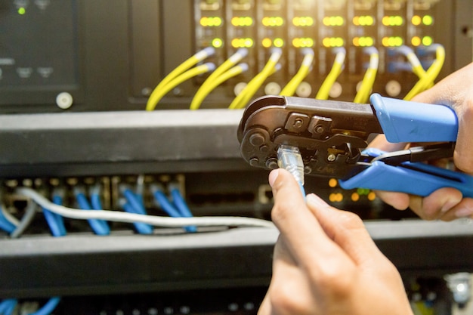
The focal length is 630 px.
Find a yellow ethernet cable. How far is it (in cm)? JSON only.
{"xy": [178, 72], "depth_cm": 47.1}
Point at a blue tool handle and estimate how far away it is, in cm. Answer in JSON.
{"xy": [415, 120], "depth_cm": 38.2}
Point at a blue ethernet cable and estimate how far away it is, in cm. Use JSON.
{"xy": [181, 205], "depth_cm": 46.9}
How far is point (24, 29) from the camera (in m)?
0.474
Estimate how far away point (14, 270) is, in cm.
43.1
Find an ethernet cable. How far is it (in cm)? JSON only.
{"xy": [142, 217], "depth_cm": 44.5}
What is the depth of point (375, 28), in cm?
49.8
